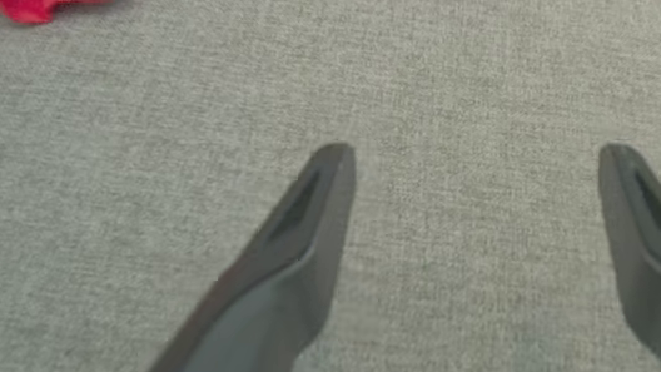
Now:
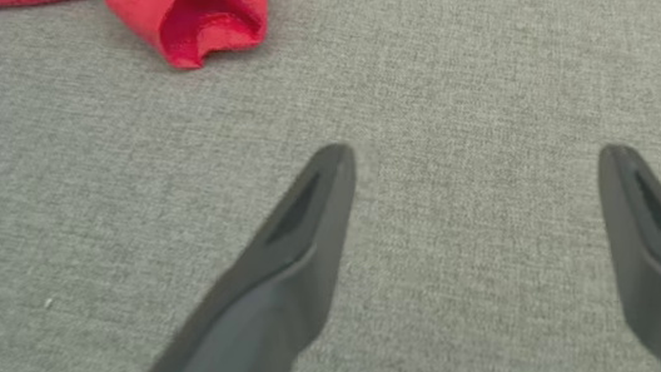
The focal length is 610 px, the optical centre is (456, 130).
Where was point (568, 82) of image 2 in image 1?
[471, 40]
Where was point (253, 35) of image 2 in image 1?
out of view
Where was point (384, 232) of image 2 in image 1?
[252, 207]
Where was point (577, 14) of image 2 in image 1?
out of view
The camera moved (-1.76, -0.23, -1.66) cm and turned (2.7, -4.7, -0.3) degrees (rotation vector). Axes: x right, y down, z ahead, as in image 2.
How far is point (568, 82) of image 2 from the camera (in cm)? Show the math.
Match in image 1: (471, 40)
Lens distortion: small
Without the rotation = (471, 40) rotated by (-2.7, 4.7, 0.3) degrees = (521, 69)
Disparity in x = 521 − 568 = -47 px
Pixels from centre = 521 − 456 = 65 px
Depth = (focal length × move right − pixels from centre × move ahead) / disparity = (610 × (-1.76) − 65 × (-1.66)) / (-47) = (-1073.6 − (-107.9)) / (-47) = -965.7 / (-47) = 20.5 cm
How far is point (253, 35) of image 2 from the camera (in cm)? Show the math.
Match in image 1: out of view, so can't triangulate
Depth by eye ≈ 19.3 cm
